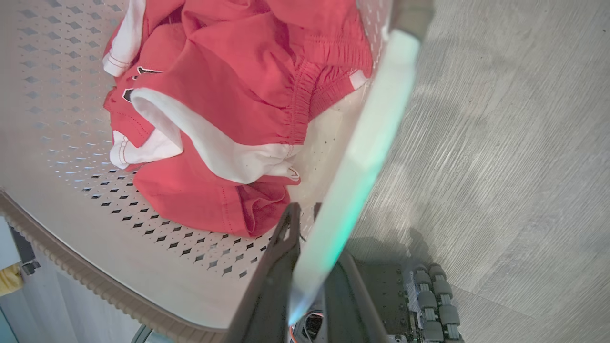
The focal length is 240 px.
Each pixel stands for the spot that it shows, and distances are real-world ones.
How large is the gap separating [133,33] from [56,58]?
6.5 centimetres

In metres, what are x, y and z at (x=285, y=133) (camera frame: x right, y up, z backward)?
(-0.013, 0.027, -0.176)

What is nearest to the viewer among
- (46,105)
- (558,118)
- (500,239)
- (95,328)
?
(46,105)

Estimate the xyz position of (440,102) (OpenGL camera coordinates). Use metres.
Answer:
(0.186, 0.091, -0.312)

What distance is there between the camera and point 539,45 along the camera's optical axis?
0.871ft

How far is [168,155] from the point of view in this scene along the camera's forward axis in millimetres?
178

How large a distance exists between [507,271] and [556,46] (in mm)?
317

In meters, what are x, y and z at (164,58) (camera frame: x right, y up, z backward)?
(-0.102, 0.082, -0.170)

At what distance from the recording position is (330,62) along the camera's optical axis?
0.523ft

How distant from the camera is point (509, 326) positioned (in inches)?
14.62

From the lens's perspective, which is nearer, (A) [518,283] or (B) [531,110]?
(B) [531,110]

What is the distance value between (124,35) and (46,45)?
0.191 ft

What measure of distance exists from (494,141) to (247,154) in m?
0.33

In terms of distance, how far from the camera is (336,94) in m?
0.17

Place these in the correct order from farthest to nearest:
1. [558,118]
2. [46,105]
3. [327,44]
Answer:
[558,118] → [46,105] → [327,44]

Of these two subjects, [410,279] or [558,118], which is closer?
[558,118]

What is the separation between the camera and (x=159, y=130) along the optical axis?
16.5 cm

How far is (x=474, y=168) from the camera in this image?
0.32 metres

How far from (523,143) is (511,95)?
65 millimetres

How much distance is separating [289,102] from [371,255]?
324mm

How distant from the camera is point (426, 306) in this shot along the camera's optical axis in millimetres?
273

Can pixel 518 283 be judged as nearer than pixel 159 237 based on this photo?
No

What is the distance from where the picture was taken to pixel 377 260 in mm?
401
